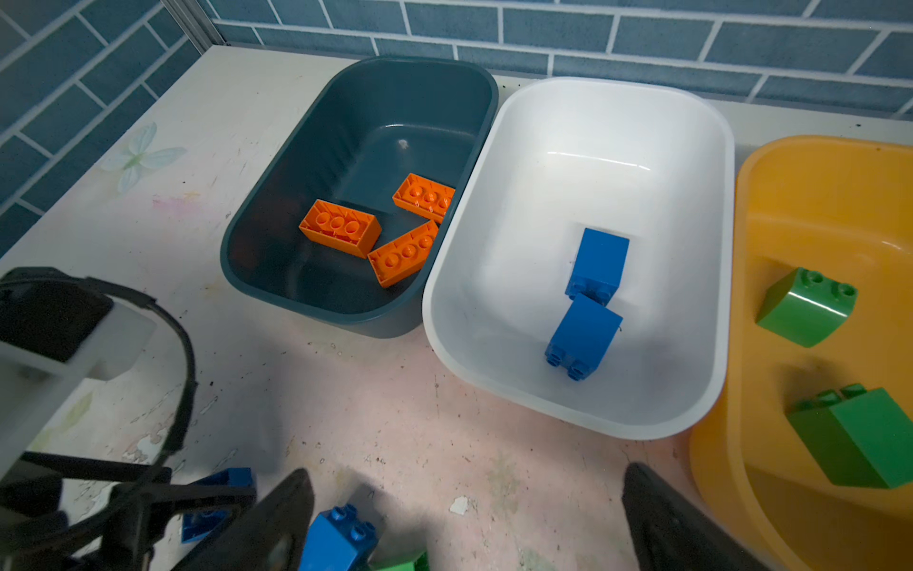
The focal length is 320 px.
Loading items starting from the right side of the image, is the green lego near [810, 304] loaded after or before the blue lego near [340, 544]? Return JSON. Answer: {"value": "before"}
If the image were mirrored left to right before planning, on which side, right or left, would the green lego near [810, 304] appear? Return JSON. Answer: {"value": "left"}
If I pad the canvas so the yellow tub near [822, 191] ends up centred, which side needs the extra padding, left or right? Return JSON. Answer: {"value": "right"}
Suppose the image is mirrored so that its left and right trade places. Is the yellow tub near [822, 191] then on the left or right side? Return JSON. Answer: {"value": "left"}
